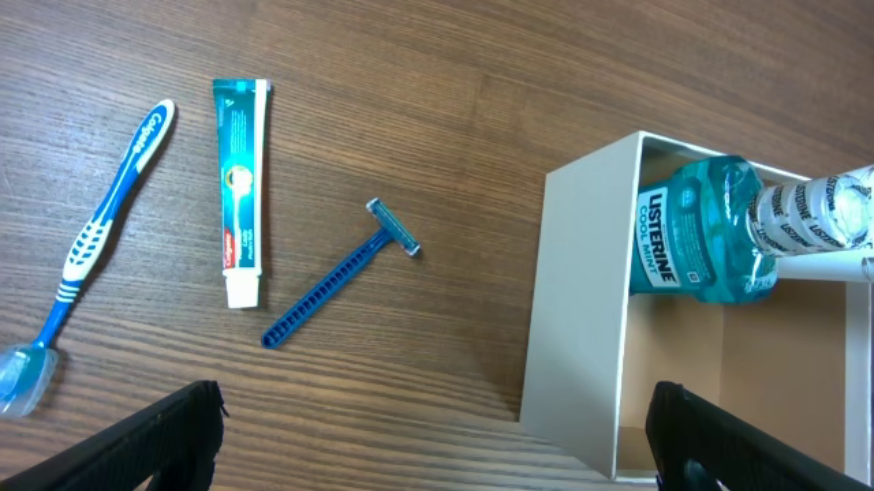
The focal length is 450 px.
In this photo, is the gripper on the left or the right side of the teal toothpaste tube at x=238, y=93?
[1] right
[2] left
[1]

Need to move the gripper away from the blue razor at x=392, y=232 — which way sideways should it go?
[1] right
[2] left
[1]

Is the gripper horizontally offset to the right of the bottle at x=720, y=224?
[1] No
[2] Yes
[1]

Should the gripper move right or left so that it ends up farther from the blue toothbrush at x=29, y=360?
[1] left
[2] right
[2]

